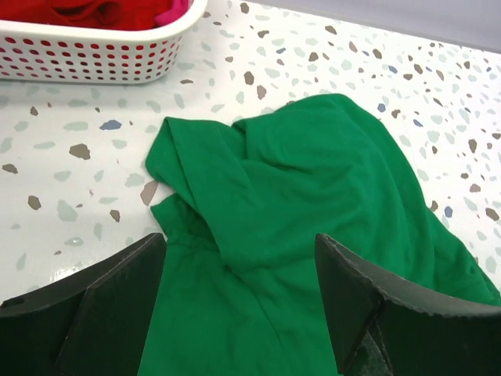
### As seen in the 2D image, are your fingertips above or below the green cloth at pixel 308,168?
below

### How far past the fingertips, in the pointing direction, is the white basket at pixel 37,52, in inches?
6.6

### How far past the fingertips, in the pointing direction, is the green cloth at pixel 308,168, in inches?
5.3

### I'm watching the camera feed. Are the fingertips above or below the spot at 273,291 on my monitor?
above

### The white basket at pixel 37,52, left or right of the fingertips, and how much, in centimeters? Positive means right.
-16.8

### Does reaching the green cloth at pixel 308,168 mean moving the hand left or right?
right

